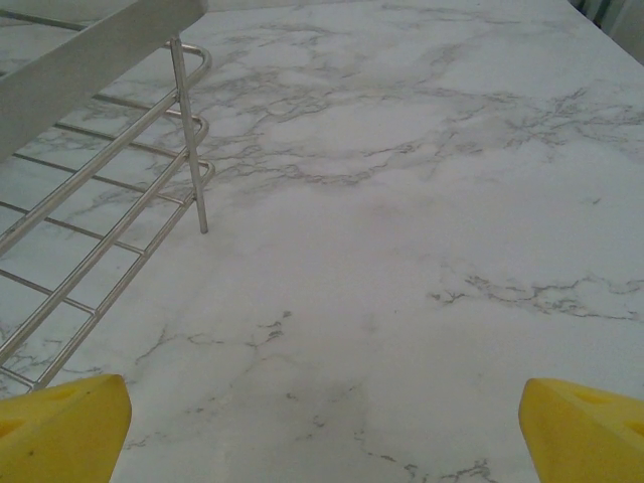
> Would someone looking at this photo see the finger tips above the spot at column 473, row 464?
Yes.
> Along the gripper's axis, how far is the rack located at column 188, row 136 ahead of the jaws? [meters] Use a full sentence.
The approach depth from the fingertips to the rack located at column 188, row 136 is about 0.093 m.
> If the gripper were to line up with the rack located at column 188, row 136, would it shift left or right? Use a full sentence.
To reach the rack located at column 188, row 136, the hand has to go left.
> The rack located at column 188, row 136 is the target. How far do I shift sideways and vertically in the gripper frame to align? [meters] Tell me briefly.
You'd move 0.055 m to the left and 0.045 m up.
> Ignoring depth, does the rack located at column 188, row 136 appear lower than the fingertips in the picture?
No.
